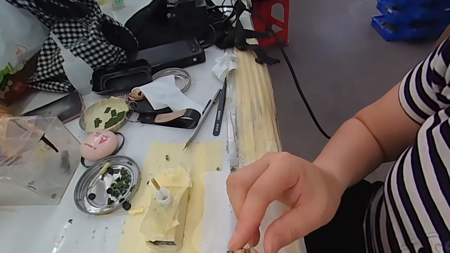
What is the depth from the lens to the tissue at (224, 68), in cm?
41.7
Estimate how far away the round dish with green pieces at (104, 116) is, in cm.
36.0
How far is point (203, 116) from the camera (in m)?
0.337
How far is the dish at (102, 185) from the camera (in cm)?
27.6
